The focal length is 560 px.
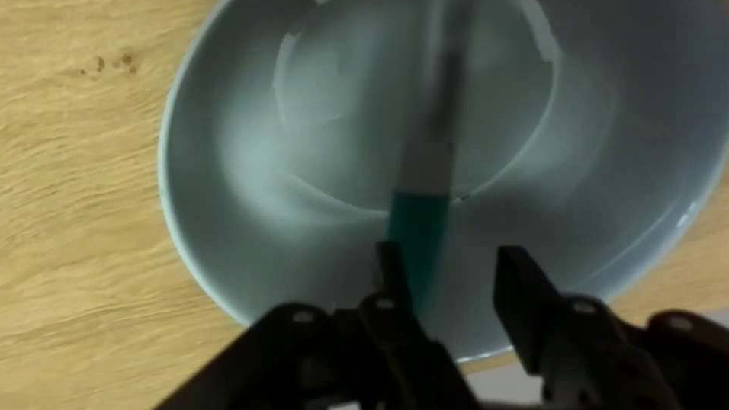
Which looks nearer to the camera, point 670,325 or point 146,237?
point 670,325

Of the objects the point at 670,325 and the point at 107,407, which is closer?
the point at 670,325

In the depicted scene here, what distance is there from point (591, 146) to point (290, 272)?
0.134m

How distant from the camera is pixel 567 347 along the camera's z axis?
0.373 feet

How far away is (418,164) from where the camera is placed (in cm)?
25.0

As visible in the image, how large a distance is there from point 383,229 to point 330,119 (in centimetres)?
5.9

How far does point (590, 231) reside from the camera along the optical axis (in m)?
0.229

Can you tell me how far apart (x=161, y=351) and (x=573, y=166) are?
24.3cm

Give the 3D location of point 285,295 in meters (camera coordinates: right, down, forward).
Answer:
(-0.032, 0.037, 0.224)

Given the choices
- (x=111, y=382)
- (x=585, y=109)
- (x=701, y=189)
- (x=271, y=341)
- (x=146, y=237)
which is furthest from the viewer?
(x=111, y=382)

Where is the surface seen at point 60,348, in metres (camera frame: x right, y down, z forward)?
(-0.172, 0.081, 0.306)

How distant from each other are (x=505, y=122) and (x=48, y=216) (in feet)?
0.695

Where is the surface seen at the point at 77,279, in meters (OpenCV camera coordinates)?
(-0.147, 0.038, 0.278)

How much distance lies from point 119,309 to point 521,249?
225mm

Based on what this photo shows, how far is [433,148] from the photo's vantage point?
248 mm

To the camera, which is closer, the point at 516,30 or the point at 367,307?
the point at 367,307

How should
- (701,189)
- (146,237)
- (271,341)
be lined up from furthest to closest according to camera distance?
(146,237) > (701,189) > (271,341)

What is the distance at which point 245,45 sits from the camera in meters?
0.205

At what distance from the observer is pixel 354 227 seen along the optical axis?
26.1 centimetres

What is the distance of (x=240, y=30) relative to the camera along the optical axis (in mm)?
200

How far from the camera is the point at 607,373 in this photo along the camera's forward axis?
9.6 centimetres

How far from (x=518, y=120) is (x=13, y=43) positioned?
0.668 feet

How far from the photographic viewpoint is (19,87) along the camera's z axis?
21.7 centimetres
